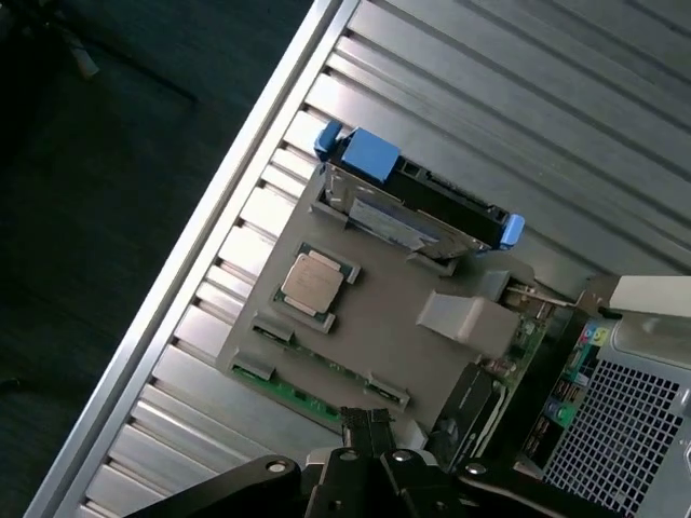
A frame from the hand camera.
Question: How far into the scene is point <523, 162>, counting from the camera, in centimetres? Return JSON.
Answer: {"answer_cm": 39.0}

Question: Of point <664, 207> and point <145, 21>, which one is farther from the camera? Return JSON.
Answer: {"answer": "point <145, 21>"}

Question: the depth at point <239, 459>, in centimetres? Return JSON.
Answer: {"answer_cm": 37.2}

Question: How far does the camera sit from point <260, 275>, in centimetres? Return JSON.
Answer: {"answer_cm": 37.1}

